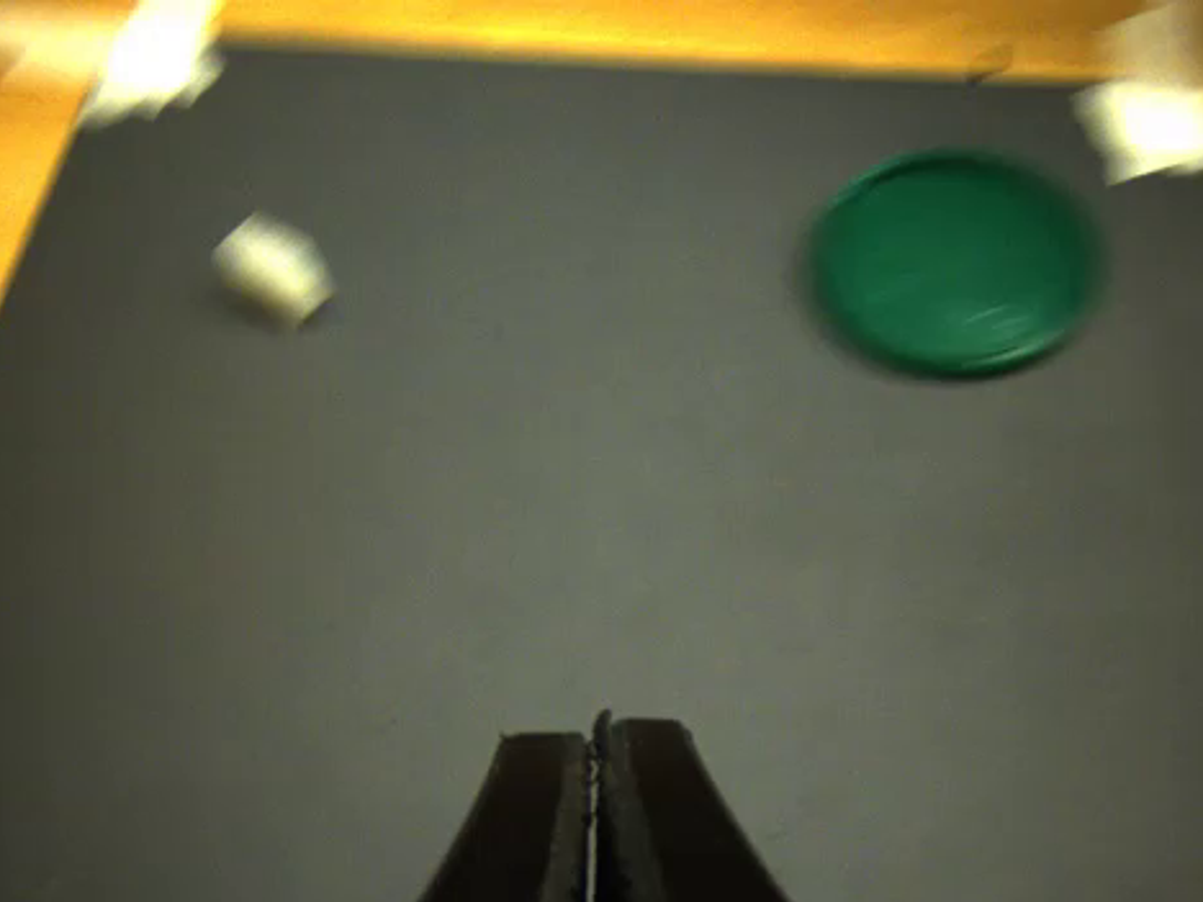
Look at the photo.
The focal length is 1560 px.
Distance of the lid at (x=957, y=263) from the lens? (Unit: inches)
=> 18.4 in.
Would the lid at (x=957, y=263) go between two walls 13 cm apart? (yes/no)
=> Yes.
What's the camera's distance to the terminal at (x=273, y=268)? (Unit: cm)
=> 48.2 cm.
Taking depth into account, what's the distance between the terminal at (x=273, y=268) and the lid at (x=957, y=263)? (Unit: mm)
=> 207 mm.
